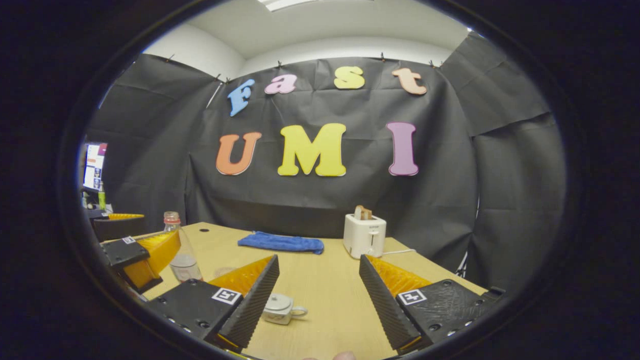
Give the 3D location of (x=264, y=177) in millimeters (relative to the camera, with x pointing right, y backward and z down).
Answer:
(-300, -843, -15)

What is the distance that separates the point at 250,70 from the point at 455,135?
1795 mm

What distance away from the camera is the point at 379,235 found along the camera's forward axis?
1.684 feet

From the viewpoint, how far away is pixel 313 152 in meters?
0.831

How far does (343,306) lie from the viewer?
0.816 ft

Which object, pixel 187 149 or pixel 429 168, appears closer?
pixel 429 168

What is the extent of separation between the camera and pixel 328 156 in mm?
812

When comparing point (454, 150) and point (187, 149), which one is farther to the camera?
point (187, 149)

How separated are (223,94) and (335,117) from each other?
1070 millimetres

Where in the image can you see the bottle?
[183, 251]

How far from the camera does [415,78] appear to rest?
2.511ft

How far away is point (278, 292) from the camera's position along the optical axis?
0.297 metres

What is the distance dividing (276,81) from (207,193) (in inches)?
40.07

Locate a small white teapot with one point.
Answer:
[280, 308]

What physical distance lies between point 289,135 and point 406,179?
664mm

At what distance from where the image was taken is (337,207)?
76.7 cm

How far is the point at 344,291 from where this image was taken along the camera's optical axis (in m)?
0.314

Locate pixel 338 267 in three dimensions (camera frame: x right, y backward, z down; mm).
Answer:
(60, -462, 326)

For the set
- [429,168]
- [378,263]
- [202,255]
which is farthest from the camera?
[429,168]
